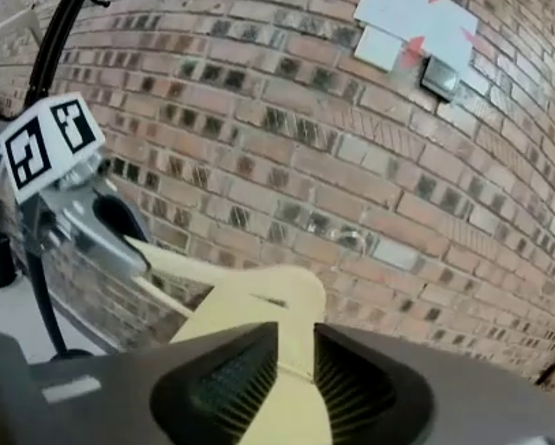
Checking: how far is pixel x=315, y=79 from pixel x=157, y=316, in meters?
0.830
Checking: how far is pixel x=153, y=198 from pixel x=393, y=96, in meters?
0.630
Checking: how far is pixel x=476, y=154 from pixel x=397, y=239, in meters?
0.285
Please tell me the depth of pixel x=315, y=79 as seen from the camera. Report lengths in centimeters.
38.1
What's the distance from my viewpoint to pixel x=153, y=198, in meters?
0.517
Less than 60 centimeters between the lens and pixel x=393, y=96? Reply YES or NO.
YES
